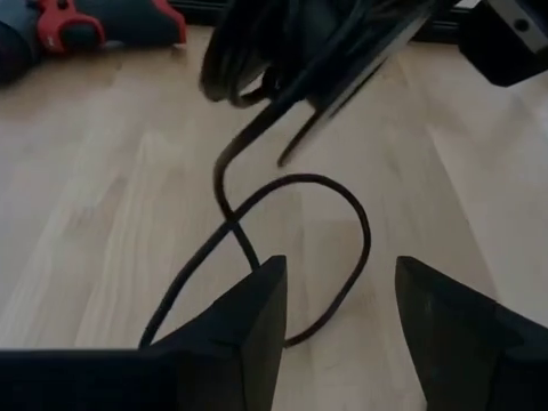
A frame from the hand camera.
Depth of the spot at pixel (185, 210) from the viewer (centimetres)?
It's about 27.2cm away.
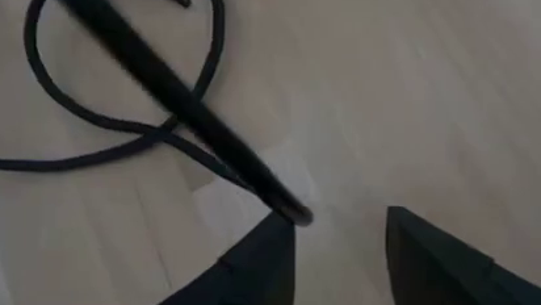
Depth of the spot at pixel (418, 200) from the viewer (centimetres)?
It's about 13.5cm away.
